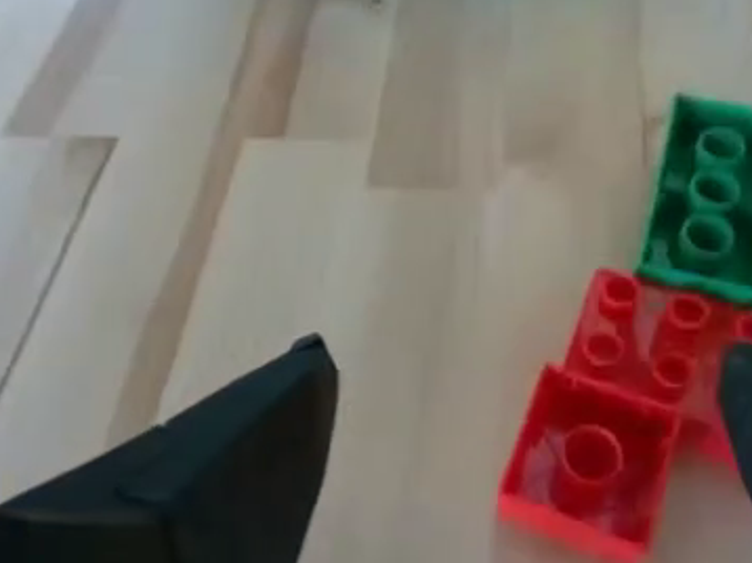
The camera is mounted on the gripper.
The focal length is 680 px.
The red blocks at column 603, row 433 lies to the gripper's right.
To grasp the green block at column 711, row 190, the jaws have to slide right.
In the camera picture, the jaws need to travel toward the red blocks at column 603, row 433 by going down.
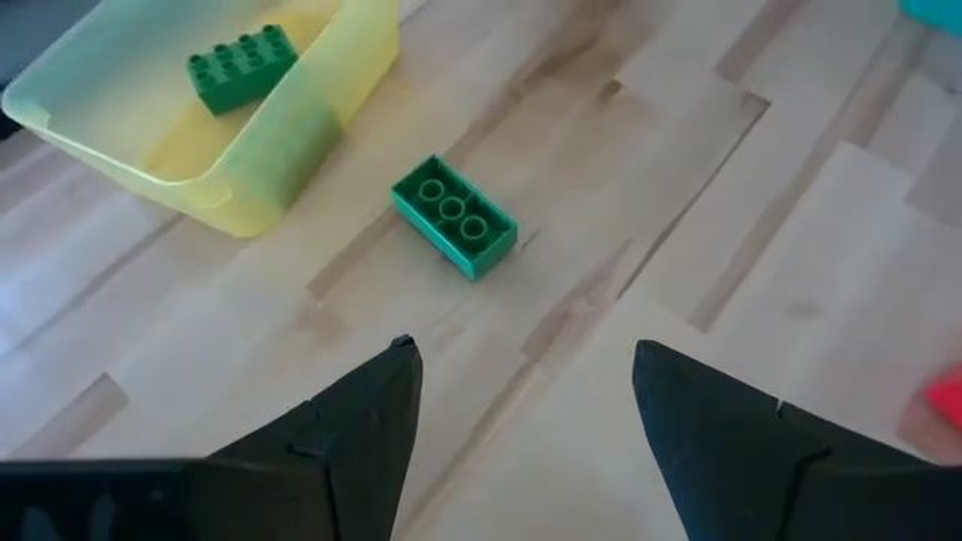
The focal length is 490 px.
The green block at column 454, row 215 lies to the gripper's left.
